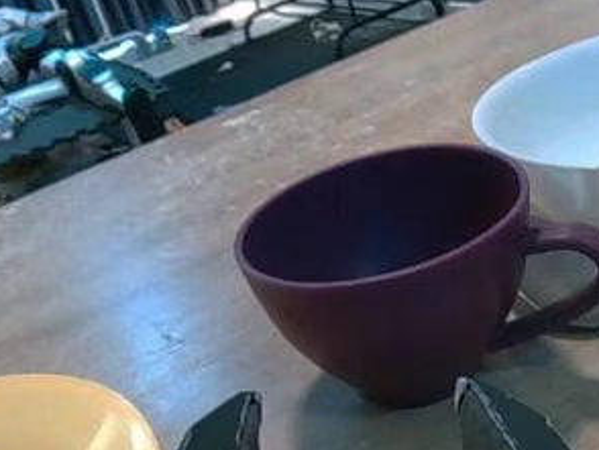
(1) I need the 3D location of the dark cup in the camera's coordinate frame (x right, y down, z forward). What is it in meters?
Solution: (0.052, -0.029, 0.301)
